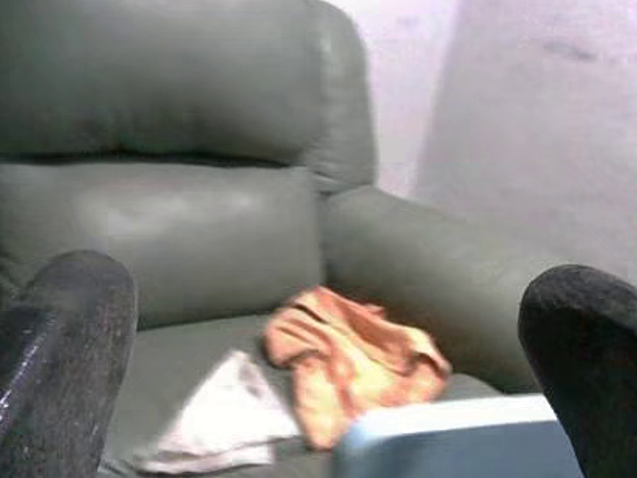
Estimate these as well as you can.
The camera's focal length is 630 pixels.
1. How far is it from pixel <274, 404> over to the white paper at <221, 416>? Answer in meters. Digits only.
0.074
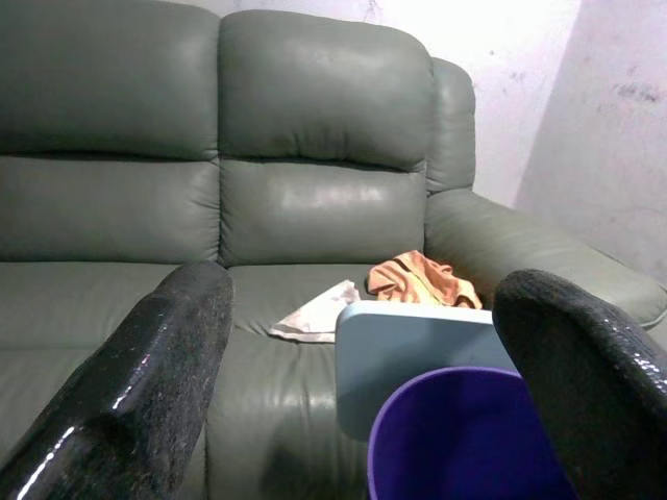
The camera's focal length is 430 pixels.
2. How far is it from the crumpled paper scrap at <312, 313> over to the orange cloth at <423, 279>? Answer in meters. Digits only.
0.264
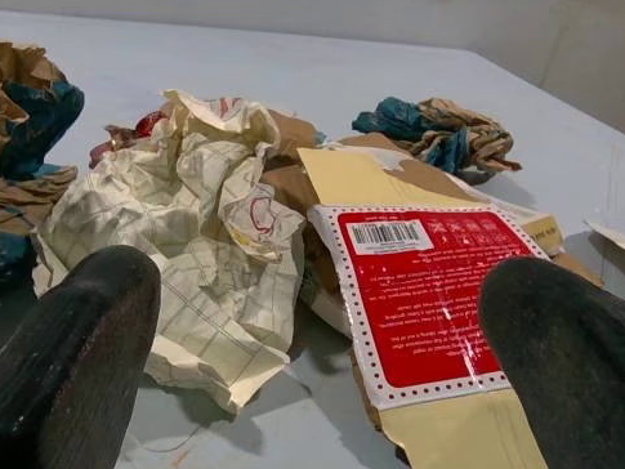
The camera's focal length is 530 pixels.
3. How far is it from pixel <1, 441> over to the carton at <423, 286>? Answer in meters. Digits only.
0.163
